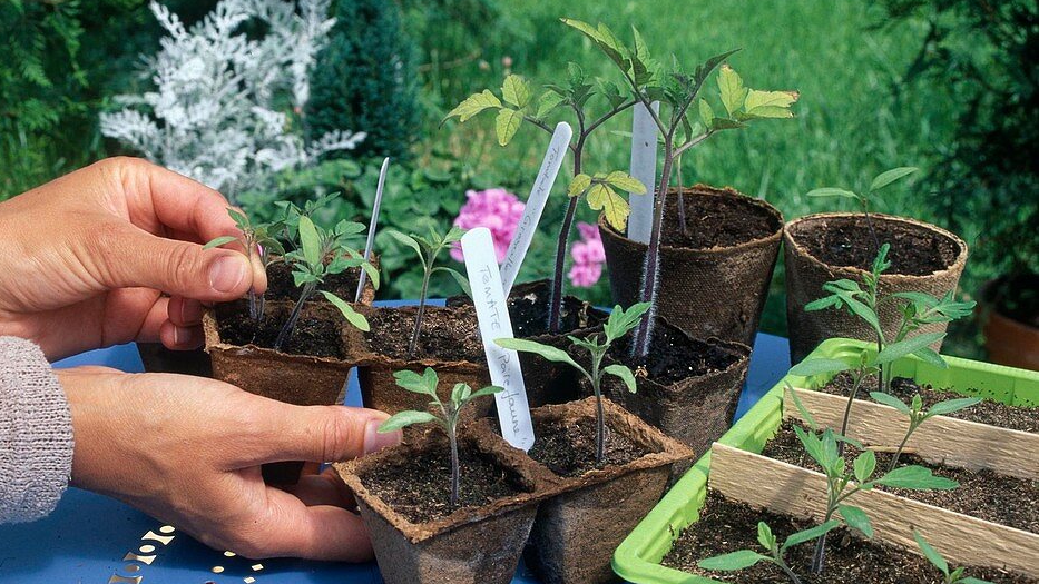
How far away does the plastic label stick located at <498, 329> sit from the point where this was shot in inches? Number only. 31.6
